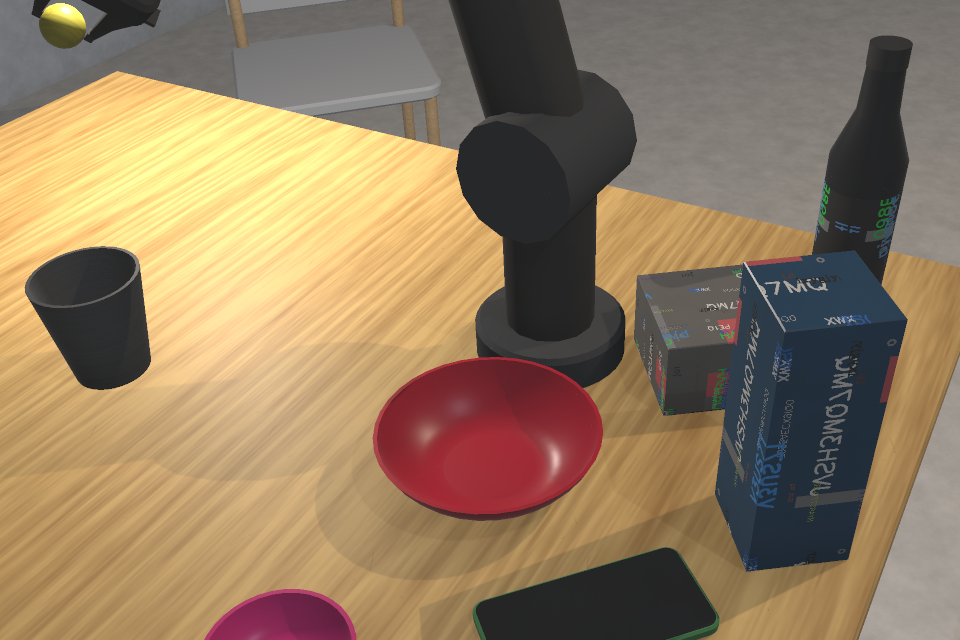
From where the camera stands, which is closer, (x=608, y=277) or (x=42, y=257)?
(x=608, y=277)

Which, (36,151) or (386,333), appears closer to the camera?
(386,333)

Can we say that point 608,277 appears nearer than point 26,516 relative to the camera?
No

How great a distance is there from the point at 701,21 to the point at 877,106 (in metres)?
3.08

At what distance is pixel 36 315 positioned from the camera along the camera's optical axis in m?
0.92

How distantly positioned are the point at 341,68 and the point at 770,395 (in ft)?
6.12

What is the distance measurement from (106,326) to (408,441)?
0.850ft

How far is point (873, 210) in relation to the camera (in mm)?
792

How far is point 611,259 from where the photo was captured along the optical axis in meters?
0.95

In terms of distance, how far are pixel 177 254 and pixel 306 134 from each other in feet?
0.90

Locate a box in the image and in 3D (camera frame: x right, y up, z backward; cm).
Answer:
(804,406), at (18.2, -4.9, -56.4)

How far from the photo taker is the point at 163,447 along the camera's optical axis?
769 millimetres

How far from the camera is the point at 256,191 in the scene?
109.2 centimetres

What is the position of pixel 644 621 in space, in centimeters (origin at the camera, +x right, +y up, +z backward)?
(10.0, -18.3, -60.9)

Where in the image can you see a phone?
[605, 604]

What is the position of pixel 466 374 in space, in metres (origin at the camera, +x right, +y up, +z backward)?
(-0.010, -0.042, -0.771)

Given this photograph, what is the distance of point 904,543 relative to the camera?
65.95 inches

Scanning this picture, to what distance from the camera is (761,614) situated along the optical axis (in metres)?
0.62

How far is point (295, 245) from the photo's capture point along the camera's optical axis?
99.8cm
